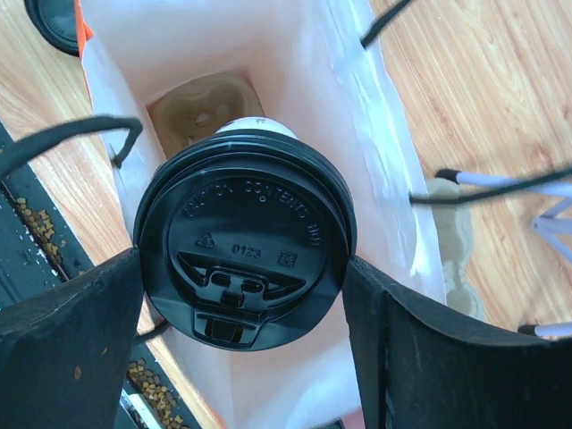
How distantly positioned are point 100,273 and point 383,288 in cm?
8.2

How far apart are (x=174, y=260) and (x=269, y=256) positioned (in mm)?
34

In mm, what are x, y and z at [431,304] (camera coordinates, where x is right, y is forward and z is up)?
(35, 95, -22)

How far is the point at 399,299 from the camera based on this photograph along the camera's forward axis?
9.5cm

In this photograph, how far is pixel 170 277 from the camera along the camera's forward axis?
0.451 feet

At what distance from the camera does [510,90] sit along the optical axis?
0.522 metres

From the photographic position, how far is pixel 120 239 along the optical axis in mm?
392

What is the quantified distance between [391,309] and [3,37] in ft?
1.470

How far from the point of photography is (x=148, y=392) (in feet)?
1.354

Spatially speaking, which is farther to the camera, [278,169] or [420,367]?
[278,169]

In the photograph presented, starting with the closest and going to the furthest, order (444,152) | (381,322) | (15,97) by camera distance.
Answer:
(381,322) < (15,97) < (444,152)

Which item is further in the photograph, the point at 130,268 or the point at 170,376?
the point at 170,376

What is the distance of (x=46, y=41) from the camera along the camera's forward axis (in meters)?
0.341

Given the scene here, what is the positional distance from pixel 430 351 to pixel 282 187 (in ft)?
0.227

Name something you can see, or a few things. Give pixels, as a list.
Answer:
- brown cardboard tray (200, 111)

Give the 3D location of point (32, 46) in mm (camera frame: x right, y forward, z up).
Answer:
(-254, 363, 169)

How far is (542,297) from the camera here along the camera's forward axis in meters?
0.545

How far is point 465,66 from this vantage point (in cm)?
50.2
